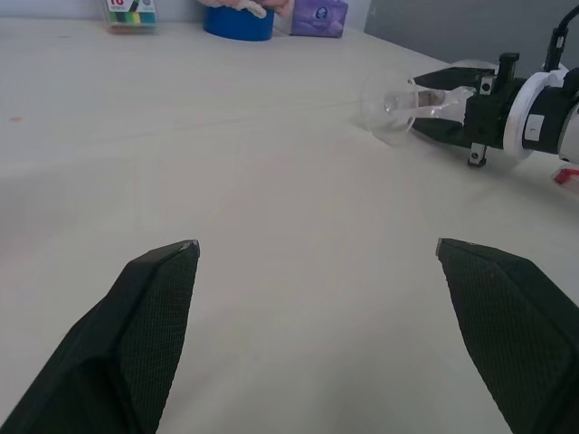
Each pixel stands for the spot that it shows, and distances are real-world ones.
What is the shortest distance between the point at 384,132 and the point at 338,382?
0.270 meters

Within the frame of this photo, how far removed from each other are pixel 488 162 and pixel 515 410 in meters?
0.311

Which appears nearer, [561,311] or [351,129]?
[561,311]

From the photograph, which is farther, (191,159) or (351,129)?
(351,129)

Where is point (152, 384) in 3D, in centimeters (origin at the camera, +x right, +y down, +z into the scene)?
(-2.7, 3.2, 7.0)

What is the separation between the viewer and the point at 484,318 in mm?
79

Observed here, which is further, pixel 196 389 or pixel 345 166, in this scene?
pixel 345 166

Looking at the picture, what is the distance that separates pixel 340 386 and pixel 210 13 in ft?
2.030

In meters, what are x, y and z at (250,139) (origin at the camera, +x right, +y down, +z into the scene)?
(-0.033, -0.066, 0.298)

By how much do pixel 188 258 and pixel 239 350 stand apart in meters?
0.064

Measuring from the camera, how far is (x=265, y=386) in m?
0.134

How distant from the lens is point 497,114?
280 mm

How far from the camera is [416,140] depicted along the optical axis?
1.141 feet

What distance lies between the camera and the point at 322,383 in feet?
0.451

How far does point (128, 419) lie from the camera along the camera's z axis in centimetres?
6.3

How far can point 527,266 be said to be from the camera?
74 mm

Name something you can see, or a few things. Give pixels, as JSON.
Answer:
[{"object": "wine glass", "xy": [391, 108]}]

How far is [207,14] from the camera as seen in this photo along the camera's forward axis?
0.591m
